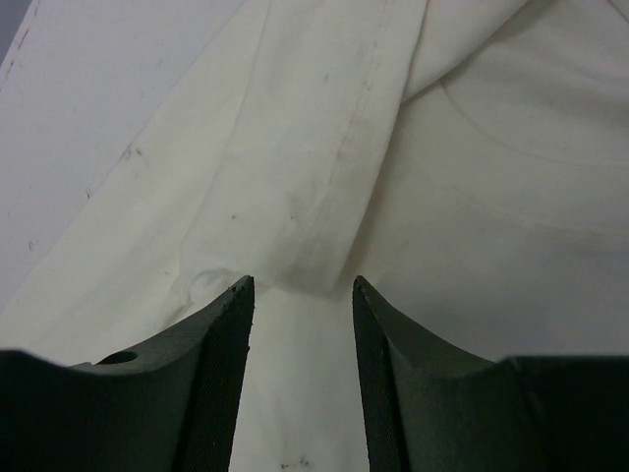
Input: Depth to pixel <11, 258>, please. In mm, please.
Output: ~330 millimetres
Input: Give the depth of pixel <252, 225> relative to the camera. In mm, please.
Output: ~170 millimetres
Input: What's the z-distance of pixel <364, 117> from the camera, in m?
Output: ~0.156 metres
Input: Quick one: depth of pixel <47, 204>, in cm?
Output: ~30.1 centimetres
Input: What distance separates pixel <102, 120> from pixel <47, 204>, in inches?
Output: ~3.6 inches
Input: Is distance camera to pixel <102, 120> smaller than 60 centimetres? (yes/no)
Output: yes
